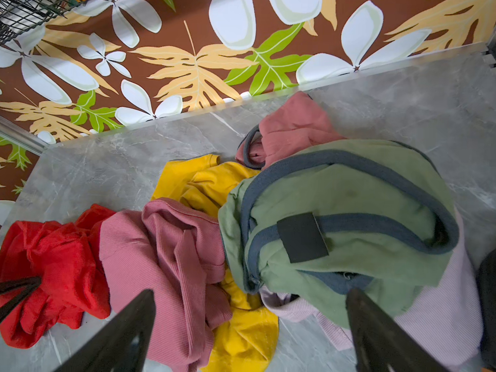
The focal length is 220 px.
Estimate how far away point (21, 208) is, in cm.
60.8
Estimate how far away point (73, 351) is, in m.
0.37
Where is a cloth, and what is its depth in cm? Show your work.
Pixel: (51, 251)
Endpoints: (45, 222), (68, 326)
Size in pixels = sqrt((68 - 45)^2 + (326 - 222)^2) = 107 px
True size ≈ 17.6 cm
Distance from the camera = focal length * true size / size in pixels = 220 * 17.6 / 107 = 36.2 cm
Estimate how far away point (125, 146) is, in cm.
56.7
